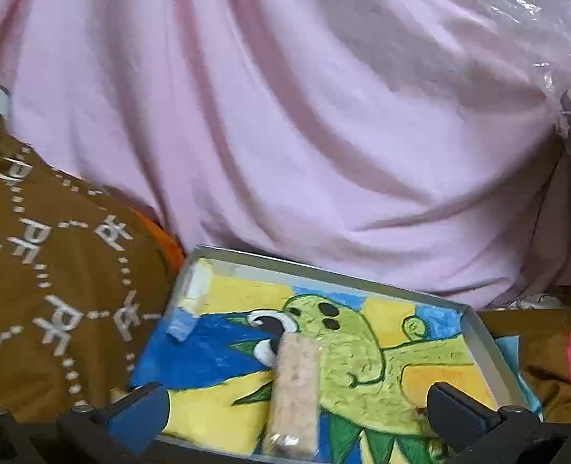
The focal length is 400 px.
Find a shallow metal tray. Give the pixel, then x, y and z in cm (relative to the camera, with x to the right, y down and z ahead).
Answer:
(492, 349), at (24.0, 13.0, 40.5)

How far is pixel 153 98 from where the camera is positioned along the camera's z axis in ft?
1.289

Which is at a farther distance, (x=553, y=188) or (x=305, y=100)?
(x=553, y=188)

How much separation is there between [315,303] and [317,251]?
60mm

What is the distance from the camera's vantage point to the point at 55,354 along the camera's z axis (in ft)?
0.716

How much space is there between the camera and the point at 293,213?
0.450 metres

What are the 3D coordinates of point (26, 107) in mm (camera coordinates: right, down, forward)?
(-286, -149, 364)

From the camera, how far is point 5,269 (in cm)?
22.8

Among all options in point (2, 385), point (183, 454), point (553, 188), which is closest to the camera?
point (2, 385)

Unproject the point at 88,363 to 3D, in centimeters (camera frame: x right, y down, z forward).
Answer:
(-13.0, 8.2, 22.9)

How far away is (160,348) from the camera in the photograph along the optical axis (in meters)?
0.293

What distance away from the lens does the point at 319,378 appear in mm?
312

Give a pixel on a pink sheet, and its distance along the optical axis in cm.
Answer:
(294, 108), 46.0 cm

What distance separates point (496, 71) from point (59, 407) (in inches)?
24.55

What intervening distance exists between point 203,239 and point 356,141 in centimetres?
21.3

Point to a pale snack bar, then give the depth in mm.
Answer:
(294, 397), 284 mm

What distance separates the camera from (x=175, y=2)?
404mm

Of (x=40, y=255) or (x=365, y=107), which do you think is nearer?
(x=40, y=255)

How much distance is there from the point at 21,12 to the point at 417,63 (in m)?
0.502

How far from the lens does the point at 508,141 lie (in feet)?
1.671
